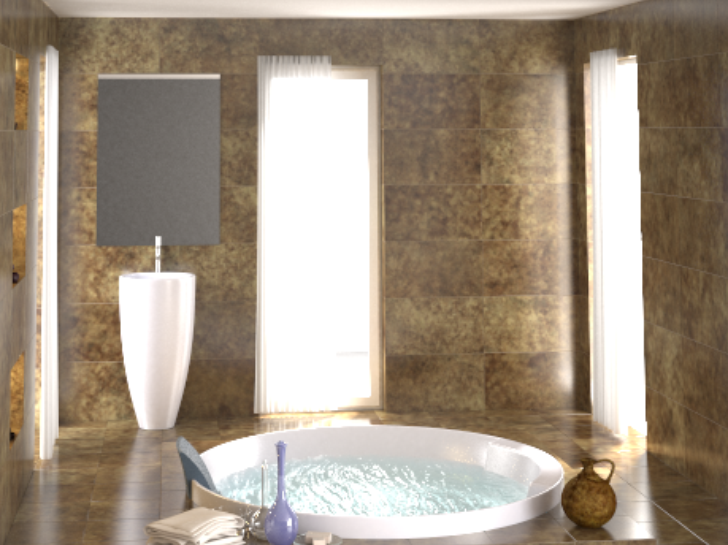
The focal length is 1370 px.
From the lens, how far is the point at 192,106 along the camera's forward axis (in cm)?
862

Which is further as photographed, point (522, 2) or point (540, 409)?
point (540, 409)

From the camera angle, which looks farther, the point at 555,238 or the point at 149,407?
the point at 555,238

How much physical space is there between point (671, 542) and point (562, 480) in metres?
0.53

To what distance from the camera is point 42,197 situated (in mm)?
8355

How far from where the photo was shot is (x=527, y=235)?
29.6 feet

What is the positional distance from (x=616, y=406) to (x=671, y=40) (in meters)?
2.25

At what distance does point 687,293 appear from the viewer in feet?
23.7

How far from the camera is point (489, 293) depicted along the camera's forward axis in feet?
29.6

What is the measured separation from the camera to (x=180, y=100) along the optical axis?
28.2 feet

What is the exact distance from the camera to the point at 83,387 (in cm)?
871

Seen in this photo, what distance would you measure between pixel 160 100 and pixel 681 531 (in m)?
4.07

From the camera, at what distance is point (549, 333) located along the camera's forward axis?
9.10 m

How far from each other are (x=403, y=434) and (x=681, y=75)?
239 cm

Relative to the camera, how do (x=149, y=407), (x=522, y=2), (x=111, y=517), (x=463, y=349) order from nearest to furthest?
(x=111, y=517)
(x=522, y=2)
(x=149, y=407)
(x=463, y=349)

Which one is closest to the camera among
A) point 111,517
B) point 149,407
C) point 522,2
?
point 111,517

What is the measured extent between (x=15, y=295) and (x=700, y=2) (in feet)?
11.9

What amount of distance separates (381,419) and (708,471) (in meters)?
2.32

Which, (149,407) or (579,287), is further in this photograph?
(579,287)

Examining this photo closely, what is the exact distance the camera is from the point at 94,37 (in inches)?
335

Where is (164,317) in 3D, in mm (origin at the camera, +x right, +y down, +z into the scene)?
(-1187, 255, 8303)

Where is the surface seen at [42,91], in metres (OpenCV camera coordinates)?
(-1.97, -1.10, 8.29)

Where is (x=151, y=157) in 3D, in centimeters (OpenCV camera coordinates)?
(-134, -72, 862)
